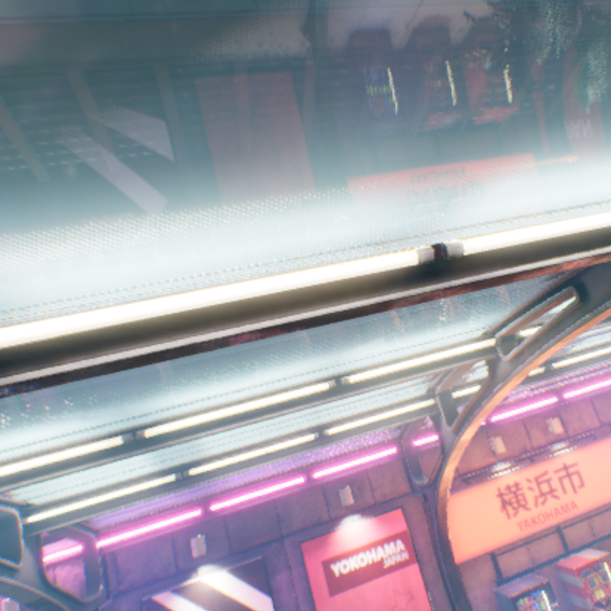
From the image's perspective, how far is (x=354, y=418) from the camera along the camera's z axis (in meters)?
8.69

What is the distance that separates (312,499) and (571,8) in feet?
51.7

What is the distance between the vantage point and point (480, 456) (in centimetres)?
1244

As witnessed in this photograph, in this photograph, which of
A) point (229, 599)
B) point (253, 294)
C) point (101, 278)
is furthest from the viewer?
point (101, 278)

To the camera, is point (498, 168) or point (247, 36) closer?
point (247, 36)

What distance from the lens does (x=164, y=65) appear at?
1123cm

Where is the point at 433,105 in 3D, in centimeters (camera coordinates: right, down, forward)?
(405, -624, 1442)

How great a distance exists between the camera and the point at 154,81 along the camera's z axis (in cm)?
1194

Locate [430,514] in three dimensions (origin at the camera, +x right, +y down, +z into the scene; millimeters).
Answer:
(2939, 4866, 10603)

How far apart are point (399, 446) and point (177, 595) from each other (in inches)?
234

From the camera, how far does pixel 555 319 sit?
15.9 feet

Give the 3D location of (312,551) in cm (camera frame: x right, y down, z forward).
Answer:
(23, 591, 1132)

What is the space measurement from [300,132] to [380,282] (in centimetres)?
1294

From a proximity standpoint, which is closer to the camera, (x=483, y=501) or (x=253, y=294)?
(x=253, y=294)

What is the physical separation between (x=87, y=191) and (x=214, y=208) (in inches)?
128

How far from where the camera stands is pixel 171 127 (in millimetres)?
12854

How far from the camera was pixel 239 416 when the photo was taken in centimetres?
580

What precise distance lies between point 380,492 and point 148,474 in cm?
628

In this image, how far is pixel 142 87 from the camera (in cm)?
1210

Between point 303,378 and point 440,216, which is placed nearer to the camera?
point 440,216

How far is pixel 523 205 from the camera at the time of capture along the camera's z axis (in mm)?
21298

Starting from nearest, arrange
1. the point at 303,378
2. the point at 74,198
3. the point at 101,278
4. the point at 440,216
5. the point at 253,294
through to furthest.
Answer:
1. the point at 253,294
2. the point at 74,198
3. the point at 101,278
4. the point at 440,216
5. the point at 303,378

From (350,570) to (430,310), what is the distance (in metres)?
27.4
